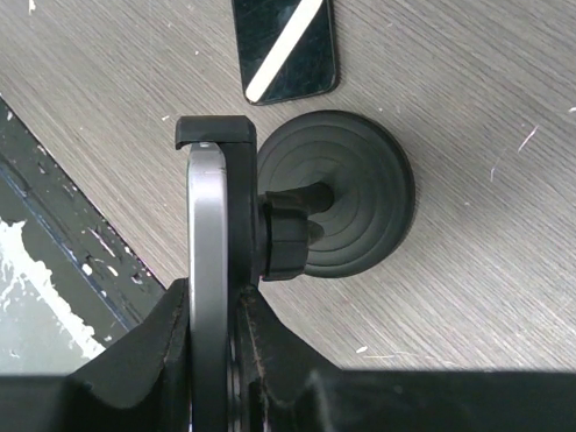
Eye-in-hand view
Between the surface at (322, 121) and the surface at (164, 332), which is at greater depth?

The surface at (322, 121)

Give an estimate of the distance between the surface at (422, 228) and the surface at (347, 335). Measure in mm.

94 mm

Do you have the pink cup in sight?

No

